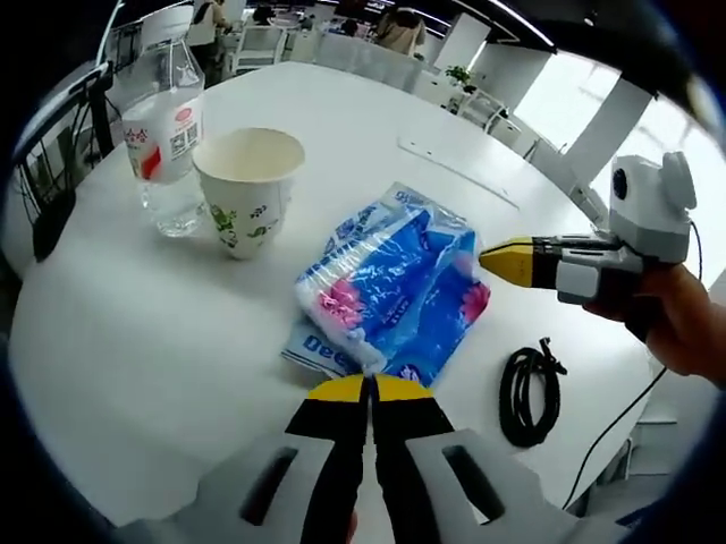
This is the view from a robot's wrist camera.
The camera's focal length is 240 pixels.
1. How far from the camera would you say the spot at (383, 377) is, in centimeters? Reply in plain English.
The spot at (383, 377) lies at roughly 9.9 cm from the camera.
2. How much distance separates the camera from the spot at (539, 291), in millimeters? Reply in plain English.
The z-distance from the camera to the spot at (539, 291) is 284 mm.
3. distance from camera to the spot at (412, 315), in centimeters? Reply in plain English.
From the lens, the spot at (412, 315) is about 14.1 cm away.
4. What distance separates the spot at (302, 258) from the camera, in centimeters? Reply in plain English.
In camera coordinates, the spot at (302, 258) has a depth of 18.4 cm.
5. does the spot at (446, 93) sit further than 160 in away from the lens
no
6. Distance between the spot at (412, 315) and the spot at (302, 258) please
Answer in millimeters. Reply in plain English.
The spot at (412, 315) and the spot at (302, 258) are 97 mm apart.
